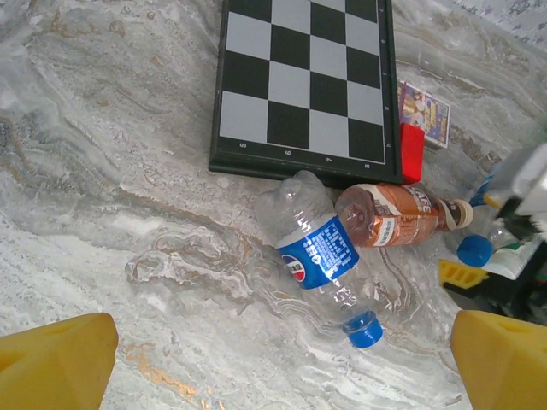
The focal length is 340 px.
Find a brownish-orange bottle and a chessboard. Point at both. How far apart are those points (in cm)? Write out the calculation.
Brownish-orange bottle: at (385, 213), depth ~ 28.3 cm
Chessboard: at (306, 98), depth ~ 30.5 cm
Difference in the image plane ~ 12.3 cm
Depth difference = 30.5 - 28.3 = 2.2 cm
Total distance = sqrt(difference in the image plane**2 + depth difference**2) = sqrt(12.3**2 + 2.2**2) = 12.5 cm
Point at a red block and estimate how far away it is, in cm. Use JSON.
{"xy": [413, 137], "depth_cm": 35.6}
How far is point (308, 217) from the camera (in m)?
0.26
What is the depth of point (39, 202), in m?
0.25
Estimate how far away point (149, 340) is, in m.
0.26
